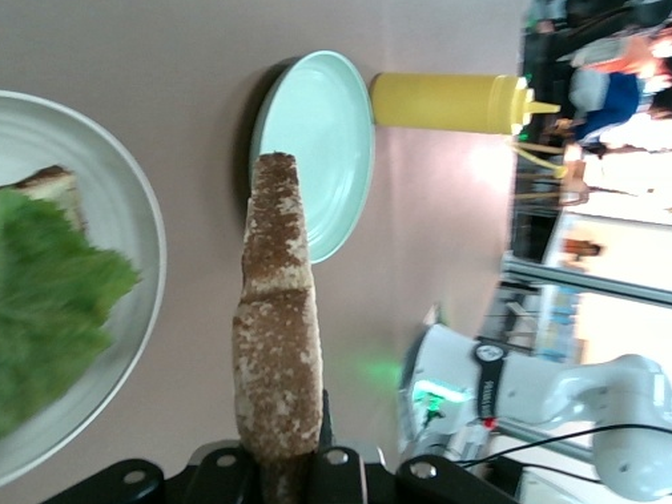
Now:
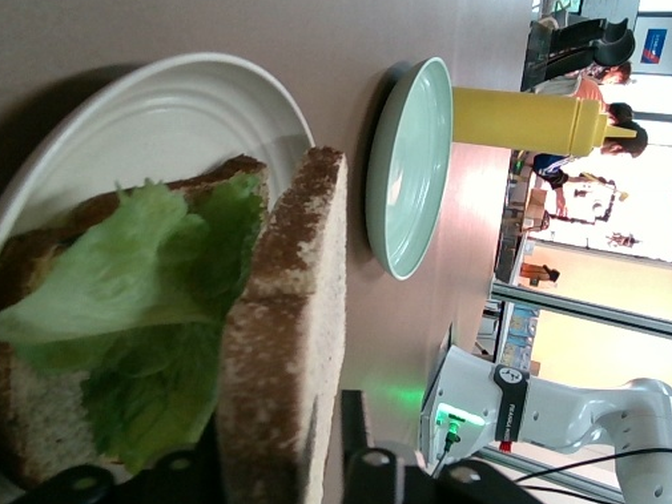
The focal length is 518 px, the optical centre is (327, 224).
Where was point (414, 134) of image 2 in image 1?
[325, 124]
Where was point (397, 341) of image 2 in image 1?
[340, 321]
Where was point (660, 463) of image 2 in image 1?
[629, 439]
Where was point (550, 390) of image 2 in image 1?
[528, 367]
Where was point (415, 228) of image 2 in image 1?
[339, 213]
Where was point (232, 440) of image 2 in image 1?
on the gripper
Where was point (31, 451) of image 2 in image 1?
out of view
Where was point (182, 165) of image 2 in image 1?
out of view
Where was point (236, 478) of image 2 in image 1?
on the gripper
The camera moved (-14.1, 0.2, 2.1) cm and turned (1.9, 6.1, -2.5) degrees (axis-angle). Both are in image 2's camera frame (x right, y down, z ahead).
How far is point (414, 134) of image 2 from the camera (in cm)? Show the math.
In image 1: (325, 124)
Lens distortion: small
With the camera's turn undone = (325, 124) rotated by (-1.9, -6.1, 2.5) degrees = (274, 140)
Shift in x = 274 - 414 = -140 px
Pixels from centre = 274 - 327 = -53 px
Depth = (focal length * move right - pixels from centre * move ahead) / shift = (518 * (-14.1) - (-53) * 2.1) / (-140) = (-7303.8 - (-111.3)) / (-140) = -7192.5 / (-140) = 51.4 cm
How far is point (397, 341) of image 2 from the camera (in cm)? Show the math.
In image 1: (340, 321)
Lens distortion: small
With the camera's turn undone = (340, 321) rotated by (-1.9, -6.1, 2.5) degrees = (280, 339)
Shift in x = 280 - 397 = -117 px
Pixels from centre = 280 - 327 = -47 px
Depth = (focal length * move right - pixels from centre * move ahead) / shift = (518 * (-14.1) - (-47) * 2.1) / (-117) = (-7303.8 - (-98.7)) / (-117) = -7205.1 / (-117) = 61.6 cm
